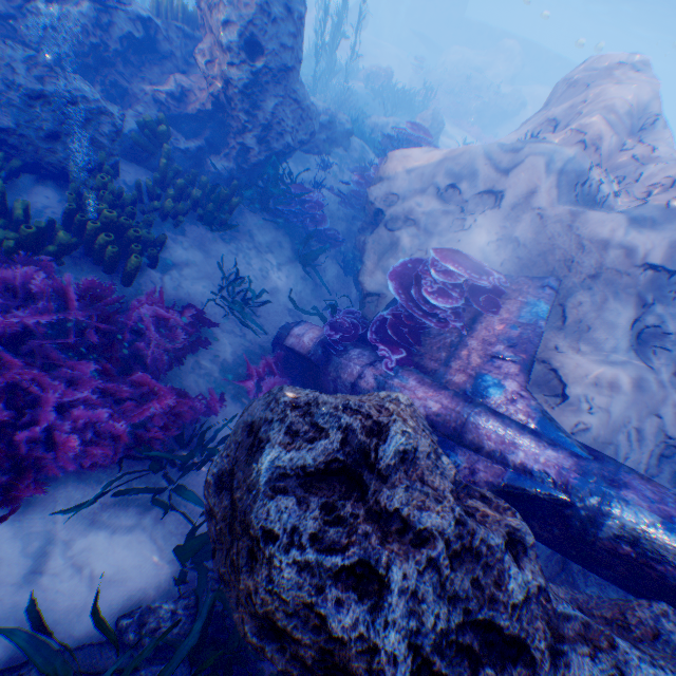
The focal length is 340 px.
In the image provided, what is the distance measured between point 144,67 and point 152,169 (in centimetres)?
258

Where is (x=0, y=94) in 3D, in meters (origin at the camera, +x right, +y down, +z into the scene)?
(-4.78, -3.45, 4.79)

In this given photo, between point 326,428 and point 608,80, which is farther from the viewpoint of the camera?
point 608,80

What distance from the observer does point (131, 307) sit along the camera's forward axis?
4871 millimetres

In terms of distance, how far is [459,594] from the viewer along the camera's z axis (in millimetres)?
1814

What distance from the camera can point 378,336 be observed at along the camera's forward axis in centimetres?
514

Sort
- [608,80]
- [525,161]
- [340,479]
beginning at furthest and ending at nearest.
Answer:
1. [608,80]
2. [525,161]
3. [340,479]

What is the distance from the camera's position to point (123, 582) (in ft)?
10.7

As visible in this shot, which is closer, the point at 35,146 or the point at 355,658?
the point at 355,658

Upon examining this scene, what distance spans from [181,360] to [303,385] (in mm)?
2025

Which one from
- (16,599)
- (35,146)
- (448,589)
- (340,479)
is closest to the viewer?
(448,589)

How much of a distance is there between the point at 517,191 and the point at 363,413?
228 inches

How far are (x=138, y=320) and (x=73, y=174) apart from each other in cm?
271

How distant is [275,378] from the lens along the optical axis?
19.4 ft

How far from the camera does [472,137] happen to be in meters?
22.3

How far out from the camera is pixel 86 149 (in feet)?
18.0

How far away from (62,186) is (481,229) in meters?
7.39

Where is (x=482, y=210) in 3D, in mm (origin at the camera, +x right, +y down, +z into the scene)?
(2851, -2517, 6684)

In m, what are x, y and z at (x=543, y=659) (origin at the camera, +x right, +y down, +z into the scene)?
(1.02, 1.60, 1.68)

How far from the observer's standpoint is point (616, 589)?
3383mm

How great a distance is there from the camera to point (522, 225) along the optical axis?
244 inches

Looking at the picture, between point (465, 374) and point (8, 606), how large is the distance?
4.85 metres

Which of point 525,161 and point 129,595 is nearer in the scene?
point 129,595
